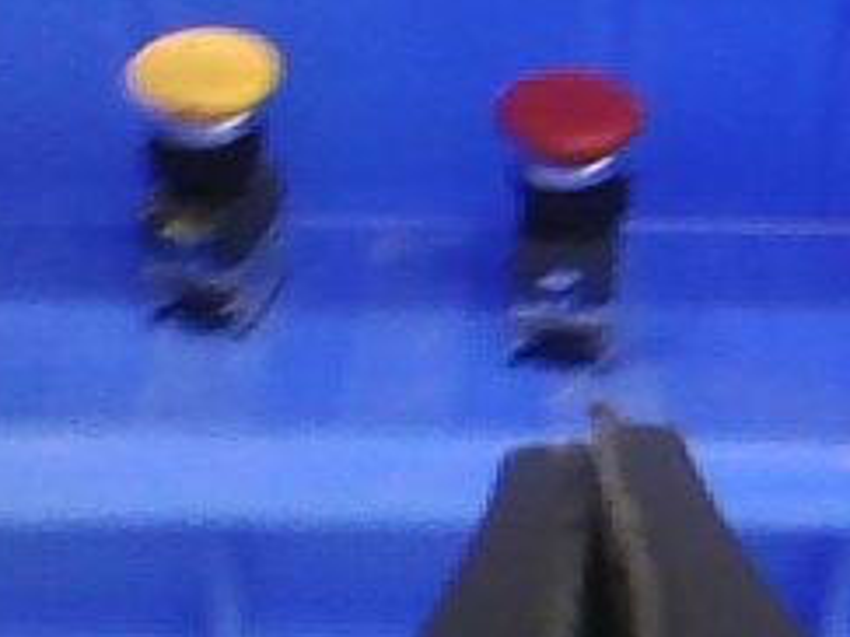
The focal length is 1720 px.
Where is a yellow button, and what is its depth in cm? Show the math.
Location: (204, 75)
Endpoints: (127, 77), (281, 77)
Apparent span = 281 - 127 = 154 px
Physical span ≈ 4.0 cm
Distance from the camera = focal length × physical span / apparent span = 1720 × 4.0 / 154 = 44.7 cm
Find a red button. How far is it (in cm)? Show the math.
Location: (568, 117)
Endpoints: (498, 119), (645, 119)
Apparent span = 645 - 498 = 147 px
Physical span ≈ 3.8 cm
Distance from the camera = focal length × physical span / apparent span = 1720 × 3.8 / 147 = 44.5 cm
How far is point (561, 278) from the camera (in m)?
0.463
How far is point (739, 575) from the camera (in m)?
0.093
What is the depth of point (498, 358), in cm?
48.0
